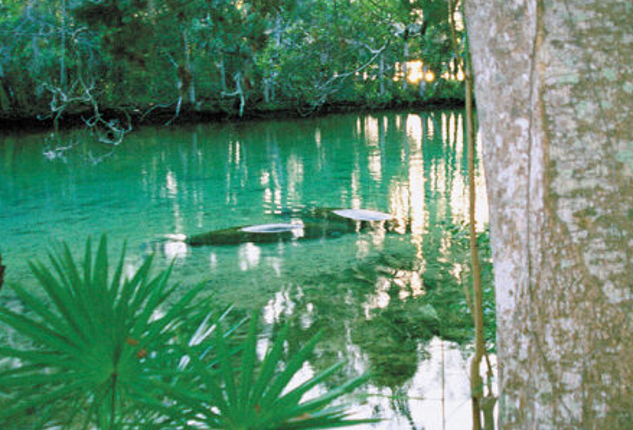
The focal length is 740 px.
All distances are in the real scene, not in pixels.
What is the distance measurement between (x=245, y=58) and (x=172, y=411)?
27.1 metres

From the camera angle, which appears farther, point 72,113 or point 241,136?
point 72,113

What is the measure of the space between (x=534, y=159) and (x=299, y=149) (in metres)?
18.7

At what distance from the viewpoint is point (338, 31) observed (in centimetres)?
1539

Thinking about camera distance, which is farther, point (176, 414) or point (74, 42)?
point (74, 42)

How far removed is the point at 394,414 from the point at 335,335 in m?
1.40

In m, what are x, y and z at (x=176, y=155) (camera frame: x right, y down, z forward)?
(-3.50, -1.52, 19.56)

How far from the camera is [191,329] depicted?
7.14ft

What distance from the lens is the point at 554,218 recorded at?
1734 mm

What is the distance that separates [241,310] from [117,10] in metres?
2.78

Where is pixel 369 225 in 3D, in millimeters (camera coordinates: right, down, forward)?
(736, 148, 9909)

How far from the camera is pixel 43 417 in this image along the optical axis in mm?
1992

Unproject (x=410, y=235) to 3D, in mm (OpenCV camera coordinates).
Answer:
(1193, 264, 9209)

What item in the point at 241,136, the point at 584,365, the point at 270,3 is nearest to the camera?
the point at 584,365

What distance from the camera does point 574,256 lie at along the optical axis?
1.72 m

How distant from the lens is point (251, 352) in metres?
1.88

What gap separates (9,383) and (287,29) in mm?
25412

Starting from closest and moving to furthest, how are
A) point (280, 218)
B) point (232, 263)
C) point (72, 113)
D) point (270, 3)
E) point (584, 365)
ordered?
point (584, 365) → point (270, 3) → point (232, 263) → point (280, 218) → point (72, 113)

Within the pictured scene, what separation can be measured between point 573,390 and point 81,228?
9.64 metres

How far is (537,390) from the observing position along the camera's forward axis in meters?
1.80

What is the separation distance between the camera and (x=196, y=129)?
94.3 ft

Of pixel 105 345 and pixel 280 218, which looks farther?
pixel 280 218

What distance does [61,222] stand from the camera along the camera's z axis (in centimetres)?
1099
